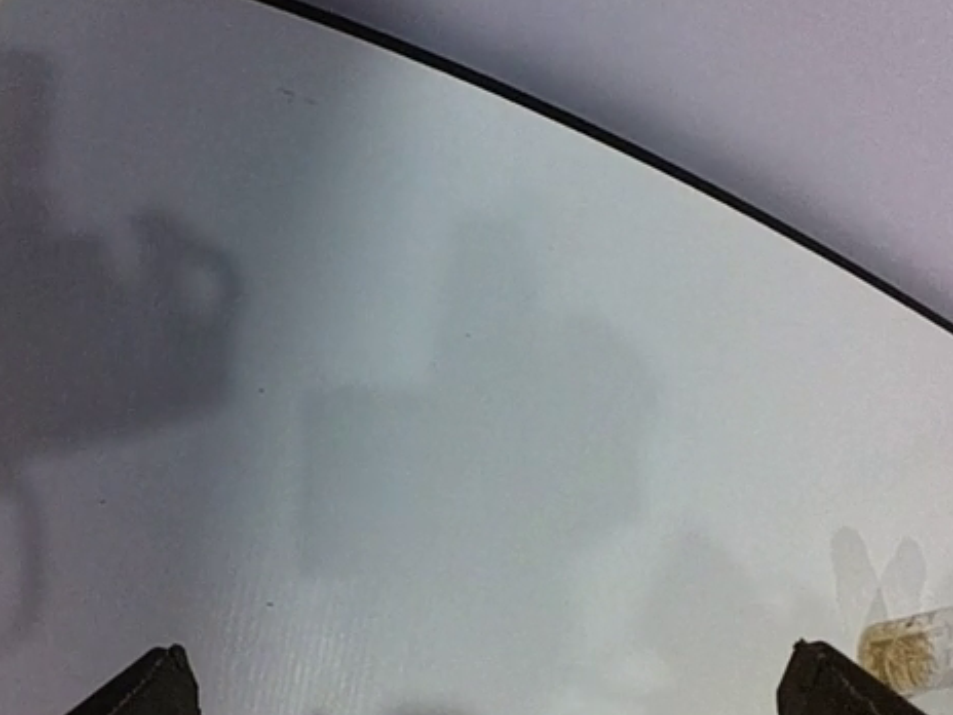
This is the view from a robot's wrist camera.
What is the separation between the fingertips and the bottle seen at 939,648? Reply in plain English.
About 370 millimeters from the bottle seen at 939,648.
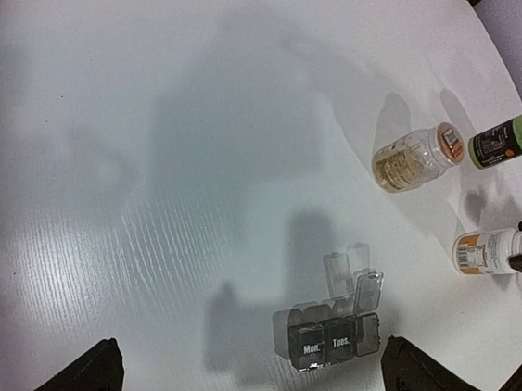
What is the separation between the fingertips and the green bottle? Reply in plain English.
About 407 millimeters from the green bottle.
